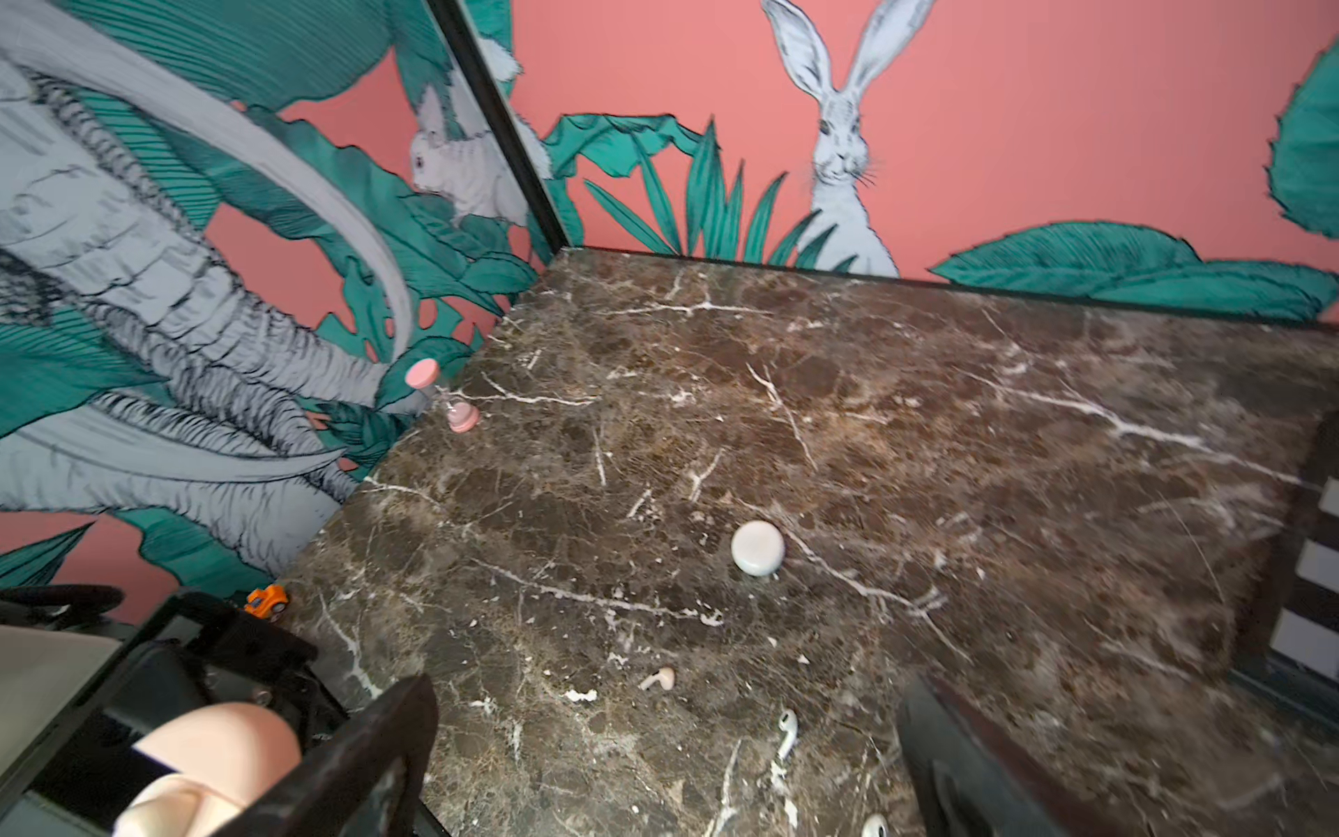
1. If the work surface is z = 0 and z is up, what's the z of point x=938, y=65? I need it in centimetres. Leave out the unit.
21.1
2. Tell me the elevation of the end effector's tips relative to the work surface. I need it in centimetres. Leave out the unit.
33.8
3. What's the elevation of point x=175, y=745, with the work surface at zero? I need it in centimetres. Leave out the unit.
33.4
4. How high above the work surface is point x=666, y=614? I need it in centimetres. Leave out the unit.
0.0
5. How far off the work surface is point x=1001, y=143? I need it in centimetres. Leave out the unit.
14.0
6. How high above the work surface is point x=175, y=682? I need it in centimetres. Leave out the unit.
31.3
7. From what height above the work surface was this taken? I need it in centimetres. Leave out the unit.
43.9
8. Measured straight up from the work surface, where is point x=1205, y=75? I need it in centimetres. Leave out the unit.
18.6
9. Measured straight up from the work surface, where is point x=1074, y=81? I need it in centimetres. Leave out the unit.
18.9
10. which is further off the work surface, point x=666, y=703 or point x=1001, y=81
point x=1001, y=81
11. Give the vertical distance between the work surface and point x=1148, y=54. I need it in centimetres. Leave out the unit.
20.4
